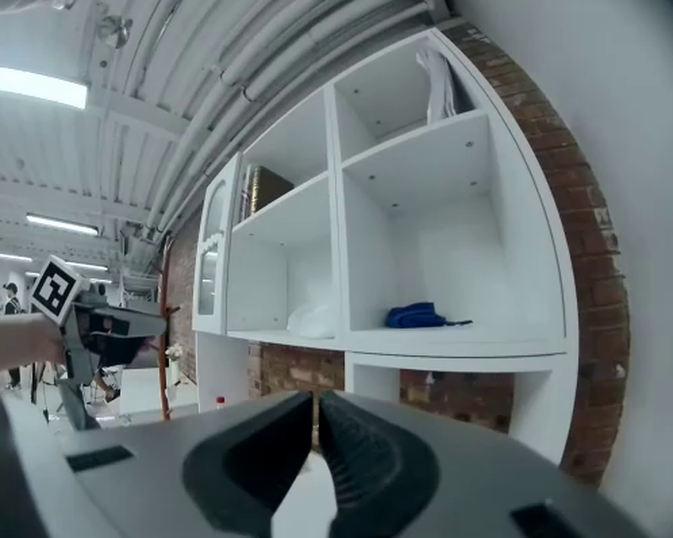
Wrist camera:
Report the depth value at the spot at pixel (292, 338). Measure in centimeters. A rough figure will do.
36
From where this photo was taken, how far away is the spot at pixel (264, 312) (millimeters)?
645
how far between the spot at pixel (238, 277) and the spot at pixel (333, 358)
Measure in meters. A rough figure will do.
0.42
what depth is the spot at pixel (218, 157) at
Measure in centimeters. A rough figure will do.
136
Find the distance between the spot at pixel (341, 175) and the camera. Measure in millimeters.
365
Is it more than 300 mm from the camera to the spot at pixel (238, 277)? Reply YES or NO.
YES
